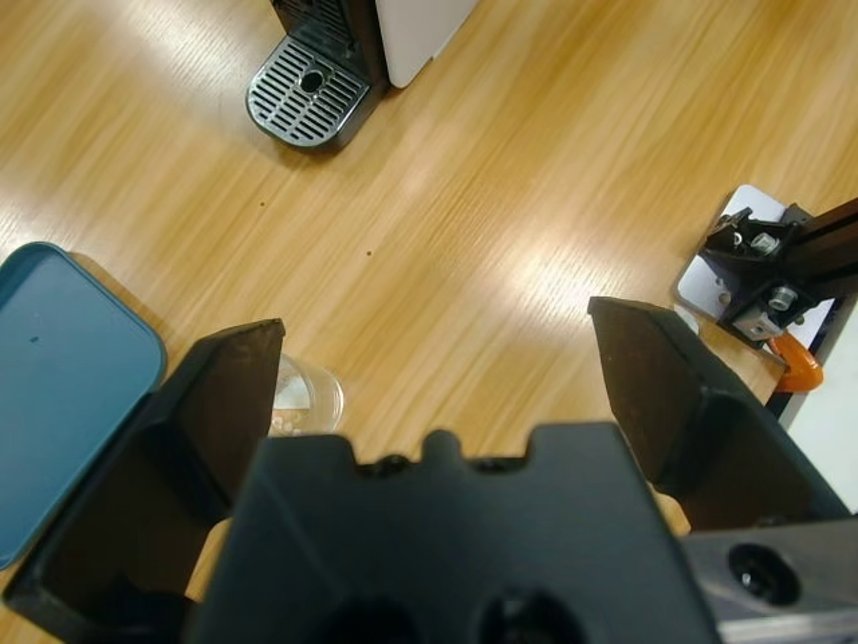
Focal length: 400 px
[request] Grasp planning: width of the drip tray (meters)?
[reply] 0.087 meters
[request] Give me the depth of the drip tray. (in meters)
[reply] 0.307 meters
